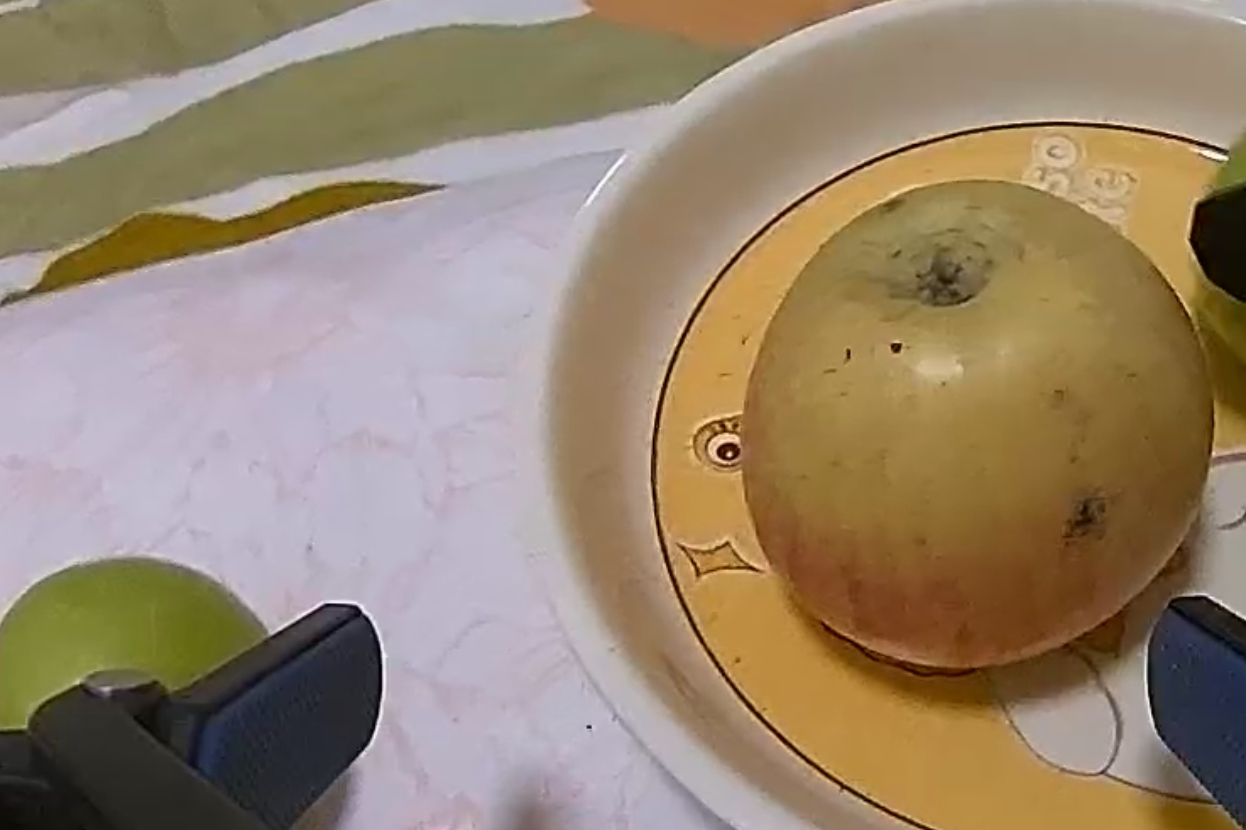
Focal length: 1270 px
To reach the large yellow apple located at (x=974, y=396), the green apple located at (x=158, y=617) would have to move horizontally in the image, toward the right.
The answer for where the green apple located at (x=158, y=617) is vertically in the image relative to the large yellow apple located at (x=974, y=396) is down.
